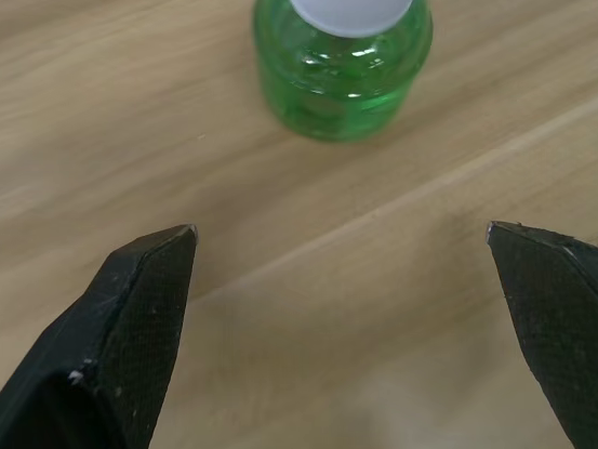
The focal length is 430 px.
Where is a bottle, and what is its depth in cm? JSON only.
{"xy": [344, 20], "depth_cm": 8.6}
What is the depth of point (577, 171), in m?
0.123
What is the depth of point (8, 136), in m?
0.120
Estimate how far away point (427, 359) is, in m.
0.105
